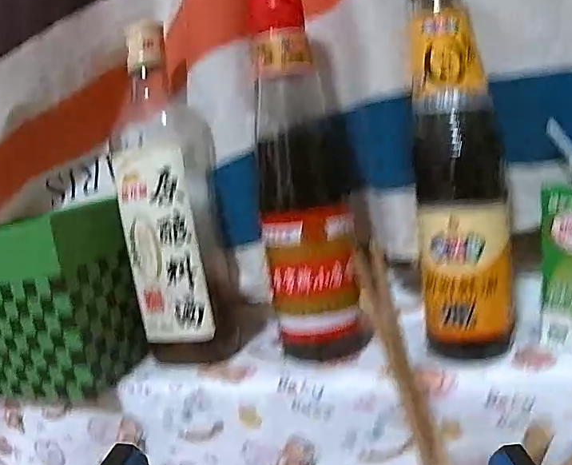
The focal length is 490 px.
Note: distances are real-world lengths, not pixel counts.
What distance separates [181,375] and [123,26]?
30.3cm

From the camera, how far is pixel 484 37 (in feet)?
0.952

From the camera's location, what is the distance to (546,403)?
0.842 feet

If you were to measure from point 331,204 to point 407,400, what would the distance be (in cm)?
13.2

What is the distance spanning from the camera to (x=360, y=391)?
0.956 feet

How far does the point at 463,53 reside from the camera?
0.264 metres

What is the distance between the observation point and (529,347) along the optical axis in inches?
11.37

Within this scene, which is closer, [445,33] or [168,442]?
[445,33]

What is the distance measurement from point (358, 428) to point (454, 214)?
14.8 cm

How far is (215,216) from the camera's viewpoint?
0.360m

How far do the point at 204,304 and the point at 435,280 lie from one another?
15.9cm

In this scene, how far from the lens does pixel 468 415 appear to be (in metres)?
0.271

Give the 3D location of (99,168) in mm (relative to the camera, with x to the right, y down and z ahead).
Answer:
(-181, -66, 453)

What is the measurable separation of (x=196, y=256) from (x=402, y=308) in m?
0.168

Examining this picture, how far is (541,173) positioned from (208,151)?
0.238 metres

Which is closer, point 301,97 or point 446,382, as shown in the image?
point 446,382

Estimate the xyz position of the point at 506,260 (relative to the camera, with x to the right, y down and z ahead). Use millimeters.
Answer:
(134, 14, 278)

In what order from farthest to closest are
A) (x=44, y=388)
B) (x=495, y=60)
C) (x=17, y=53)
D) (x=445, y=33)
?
(x=17, y=53)
(x=44, y=388)
(x=495, y=60)
(x=445, y=33)

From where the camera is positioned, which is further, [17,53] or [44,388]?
[17,53]

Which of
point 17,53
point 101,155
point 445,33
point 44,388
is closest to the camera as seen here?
point 445,33

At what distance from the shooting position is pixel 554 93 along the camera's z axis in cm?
28.8

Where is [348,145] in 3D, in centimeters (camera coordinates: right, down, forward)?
(4.4, -6.2, 34.5)

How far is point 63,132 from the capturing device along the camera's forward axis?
41.9 cm
